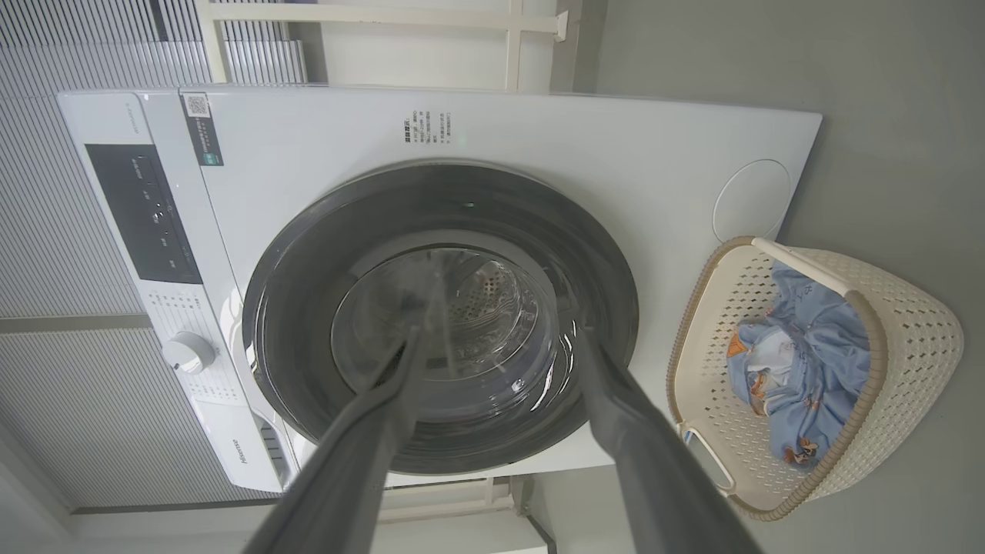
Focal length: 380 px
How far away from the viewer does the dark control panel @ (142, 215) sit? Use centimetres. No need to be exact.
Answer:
~38 cm
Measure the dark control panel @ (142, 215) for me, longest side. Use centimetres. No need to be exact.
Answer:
~15 cm
